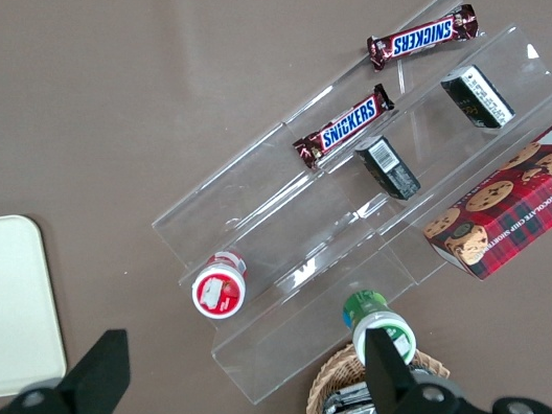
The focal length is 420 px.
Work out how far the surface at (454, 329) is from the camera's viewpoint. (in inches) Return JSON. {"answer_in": 24.3}
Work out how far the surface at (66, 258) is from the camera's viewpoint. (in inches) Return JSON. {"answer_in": 23.4}
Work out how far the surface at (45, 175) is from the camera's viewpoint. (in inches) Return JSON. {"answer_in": 22.7}
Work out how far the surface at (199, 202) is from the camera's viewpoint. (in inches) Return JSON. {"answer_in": 22.9}
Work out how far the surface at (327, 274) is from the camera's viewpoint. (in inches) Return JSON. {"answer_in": 19.8}
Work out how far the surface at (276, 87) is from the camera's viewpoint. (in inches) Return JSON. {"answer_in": 22.4}
